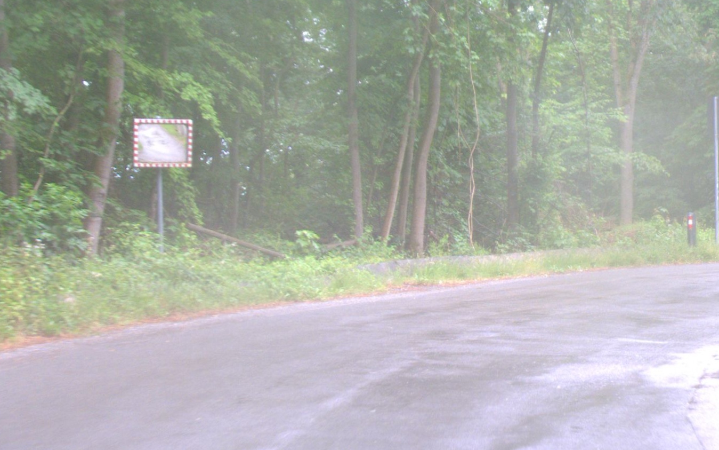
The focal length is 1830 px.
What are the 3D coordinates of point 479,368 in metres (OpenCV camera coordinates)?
(1.09, 1.29, 16.54)

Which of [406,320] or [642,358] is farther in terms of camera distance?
[406,320]

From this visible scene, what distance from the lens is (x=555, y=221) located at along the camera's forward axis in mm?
43168

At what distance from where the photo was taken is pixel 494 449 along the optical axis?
1109 cm

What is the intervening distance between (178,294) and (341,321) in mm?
2287

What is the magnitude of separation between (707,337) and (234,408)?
9175 mm

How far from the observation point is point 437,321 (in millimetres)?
21265

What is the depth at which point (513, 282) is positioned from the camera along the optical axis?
29322 mm

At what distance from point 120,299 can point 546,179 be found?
2418 centimetres

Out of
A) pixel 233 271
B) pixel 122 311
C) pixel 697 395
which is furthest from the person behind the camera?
pixel 233 271

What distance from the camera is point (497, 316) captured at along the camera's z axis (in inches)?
875

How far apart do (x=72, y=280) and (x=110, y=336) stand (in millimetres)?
1932

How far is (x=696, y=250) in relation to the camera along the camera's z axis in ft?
120

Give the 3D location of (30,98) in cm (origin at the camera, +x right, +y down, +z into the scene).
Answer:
(-584, -222, 3258)

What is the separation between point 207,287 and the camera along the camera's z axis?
23.2m

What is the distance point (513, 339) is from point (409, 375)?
391cm

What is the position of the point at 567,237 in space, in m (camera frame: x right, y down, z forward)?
(4.37, 0.26, 38.21)

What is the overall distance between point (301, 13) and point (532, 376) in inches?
1088

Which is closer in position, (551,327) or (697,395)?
(697,395)

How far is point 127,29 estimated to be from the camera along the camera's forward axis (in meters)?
33.1

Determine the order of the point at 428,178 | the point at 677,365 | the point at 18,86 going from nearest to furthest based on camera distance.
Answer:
1. the point at 677,365
2. the point at 18,86
3. the point at 428,178

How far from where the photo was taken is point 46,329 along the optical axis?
1818cm

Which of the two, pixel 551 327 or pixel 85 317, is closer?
pixel 85 317
